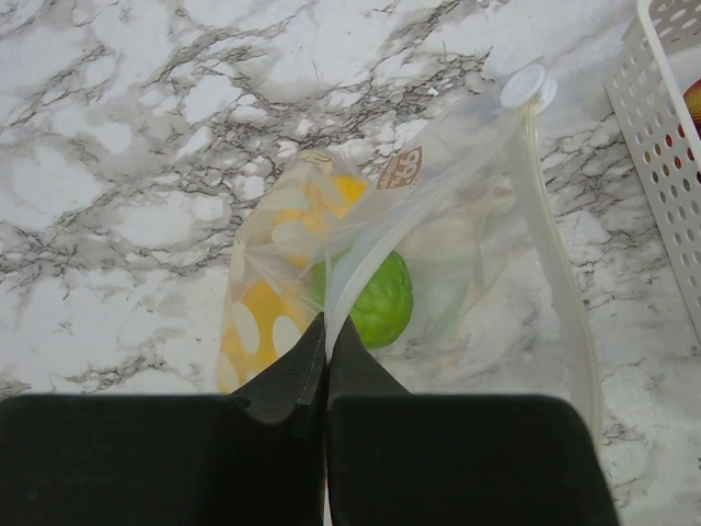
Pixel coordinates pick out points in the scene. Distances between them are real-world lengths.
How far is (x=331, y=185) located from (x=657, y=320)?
0.855 feet

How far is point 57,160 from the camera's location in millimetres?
418

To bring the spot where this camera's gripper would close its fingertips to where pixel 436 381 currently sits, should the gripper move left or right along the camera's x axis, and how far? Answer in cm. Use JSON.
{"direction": "right", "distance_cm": 7.0}

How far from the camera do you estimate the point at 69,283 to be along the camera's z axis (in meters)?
0.402

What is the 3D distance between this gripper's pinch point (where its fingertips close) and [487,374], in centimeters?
21.4

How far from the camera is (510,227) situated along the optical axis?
33.1cm

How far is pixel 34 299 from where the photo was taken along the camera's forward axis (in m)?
0.408

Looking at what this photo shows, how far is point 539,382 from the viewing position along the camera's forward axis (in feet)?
1.038

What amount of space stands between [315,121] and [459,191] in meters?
0.137

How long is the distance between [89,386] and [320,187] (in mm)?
279

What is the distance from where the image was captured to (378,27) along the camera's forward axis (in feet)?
1.203

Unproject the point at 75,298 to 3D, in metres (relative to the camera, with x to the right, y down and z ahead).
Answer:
(-0.262, 0.028, 0.399)

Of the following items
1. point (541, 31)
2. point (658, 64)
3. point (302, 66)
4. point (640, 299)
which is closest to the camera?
point (658, 64)

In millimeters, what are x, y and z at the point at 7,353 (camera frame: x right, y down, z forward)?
(-334, 82, 408)

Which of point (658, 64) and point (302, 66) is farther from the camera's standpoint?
point (302, 66)

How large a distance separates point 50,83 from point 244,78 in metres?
0.212

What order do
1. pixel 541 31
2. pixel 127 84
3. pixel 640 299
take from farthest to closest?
1. pixel 127 84
2. pixel 541 31
3. pixel 640 299

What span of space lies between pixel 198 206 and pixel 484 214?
24.6 centimetres

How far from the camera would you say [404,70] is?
0.359 metres

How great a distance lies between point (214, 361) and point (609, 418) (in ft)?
1.020

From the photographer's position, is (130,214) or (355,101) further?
(130,214)

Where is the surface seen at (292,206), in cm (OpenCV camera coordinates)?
(-5.0, -5.0, 34.9)

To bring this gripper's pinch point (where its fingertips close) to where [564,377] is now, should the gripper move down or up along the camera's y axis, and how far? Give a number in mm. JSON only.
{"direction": "down", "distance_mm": 61}

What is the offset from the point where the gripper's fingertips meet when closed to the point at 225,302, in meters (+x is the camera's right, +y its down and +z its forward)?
(-0.104, 0.011, 0.221)

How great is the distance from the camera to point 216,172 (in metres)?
0.383

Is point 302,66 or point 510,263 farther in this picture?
point 302,66

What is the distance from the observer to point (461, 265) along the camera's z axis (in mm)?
335
